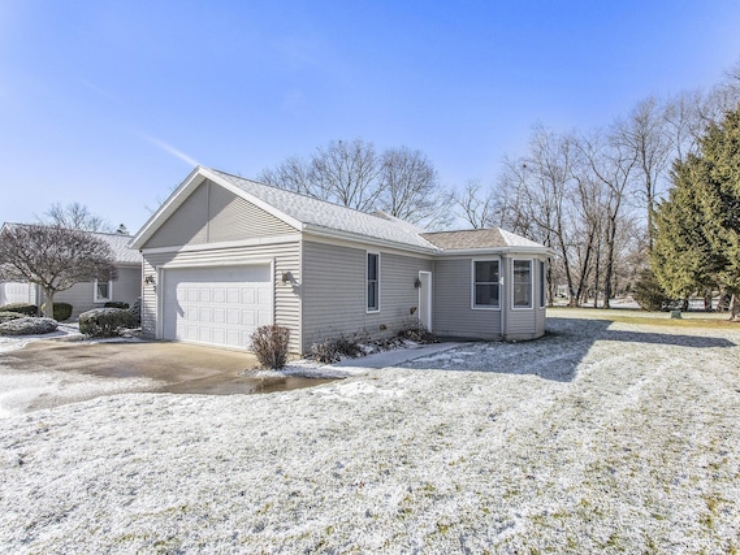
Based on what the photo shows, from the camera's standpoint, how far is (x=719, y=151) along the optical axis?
16.7 meters

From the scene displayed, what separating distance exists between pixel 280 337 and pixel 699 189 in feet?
60.5

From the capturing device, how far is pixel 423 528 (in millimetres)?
2762

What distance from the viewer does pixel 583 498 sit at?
317 centimetres

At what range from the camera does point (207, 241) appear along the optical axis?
10.7 metres

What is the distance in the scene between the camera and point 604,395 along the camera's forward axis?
20.0 ft

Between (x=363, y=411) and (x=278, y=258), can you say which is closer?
(x=363, y=411)

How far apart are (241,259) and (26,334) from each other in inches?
322

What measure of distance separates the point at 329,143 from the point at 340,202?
16.5ft

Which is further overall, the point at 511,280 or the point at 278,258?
the point at 511,280

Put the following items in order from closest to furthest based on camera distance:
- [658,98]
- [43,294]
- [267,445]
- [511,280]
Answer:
[267,445] < [511,280] < [43,294] < [658,98]

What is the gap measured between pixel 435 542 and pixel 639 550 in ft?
4.19

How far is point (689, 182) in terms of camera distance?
17.6 meters

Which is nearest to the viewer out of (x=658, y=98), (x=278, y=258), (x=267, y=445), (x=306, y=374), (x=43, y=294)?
(x=267, y=445)

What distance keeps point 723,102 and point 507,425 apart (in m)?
29.5

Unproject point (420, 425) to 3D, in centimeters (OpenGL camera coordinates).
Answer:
(59, -173, -477)

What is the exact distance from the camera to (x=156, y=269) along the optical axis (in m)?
11.9

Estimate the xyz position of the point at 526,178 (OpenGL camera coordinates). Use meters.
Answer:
(12.18, 7.72, -31.83)

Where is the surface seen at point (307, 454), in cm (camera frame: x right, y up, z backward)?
(-60, -170, -392)

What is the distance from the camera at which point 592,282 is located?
39.0m

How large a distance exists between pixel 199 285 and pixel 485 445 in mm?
9100

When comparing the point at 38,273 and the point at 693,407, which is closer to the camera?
the point at 693,407

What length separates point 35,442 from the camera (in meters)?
4.14
